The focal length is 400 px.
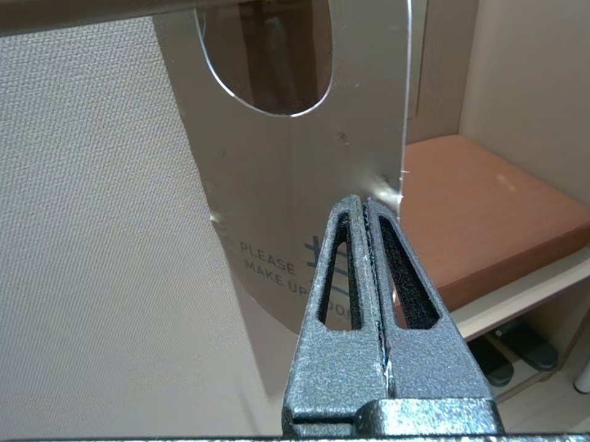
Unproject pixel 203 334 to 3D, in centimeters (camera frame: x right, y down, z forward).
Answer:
(-6.3, 7.9, 28.0)

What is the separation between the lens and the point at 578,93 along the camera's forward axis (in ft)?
2.36

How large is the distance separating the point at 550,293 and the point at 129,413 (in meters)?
0.73

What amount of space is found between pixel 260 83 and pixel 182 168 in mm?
69

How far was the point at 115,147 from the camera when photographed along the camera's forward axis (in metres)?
0.20

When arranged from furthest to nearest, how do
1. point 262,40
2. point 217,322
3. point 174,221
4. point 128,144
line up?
point 217,322 > point 174,221 > point 128,144 > point 262,40

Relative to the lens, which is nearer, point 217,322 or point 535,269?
point 217,322

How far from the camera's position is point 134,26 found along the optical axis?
183 mm

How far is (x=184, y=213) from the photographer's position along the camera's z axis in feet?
0.74

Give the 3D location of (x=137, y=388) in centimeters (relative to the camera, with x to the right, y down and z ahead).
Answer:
(-10.7, 11.5, 27.9)

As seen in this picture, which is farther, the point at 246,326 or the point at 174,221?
the point at 246,326

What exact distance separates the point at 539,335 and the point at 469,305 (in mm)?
443

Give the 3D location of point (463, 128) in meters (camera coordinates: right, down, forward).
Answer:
(0.449, -0.247, 1.037)

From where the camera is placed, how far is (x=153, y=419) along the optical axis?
0.991 ft

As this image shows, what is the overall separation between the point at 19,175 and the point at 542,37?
35.55 inches

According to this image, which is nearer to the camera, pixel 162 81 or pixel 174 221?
pixel 162 81

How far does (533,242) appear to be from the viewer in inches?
27.34

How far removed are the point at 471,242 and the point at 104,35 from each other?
26.38 inches

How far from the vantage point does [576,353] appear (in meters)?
1.01

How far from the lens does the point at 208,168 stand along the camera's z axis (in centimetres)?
20.8

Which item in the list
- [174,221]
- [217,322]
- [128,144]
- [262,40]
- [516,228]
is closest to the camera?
[262,40]

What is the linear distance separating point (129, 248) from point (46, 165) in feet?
0.19

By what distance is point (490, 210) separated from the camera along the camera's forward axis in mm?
769
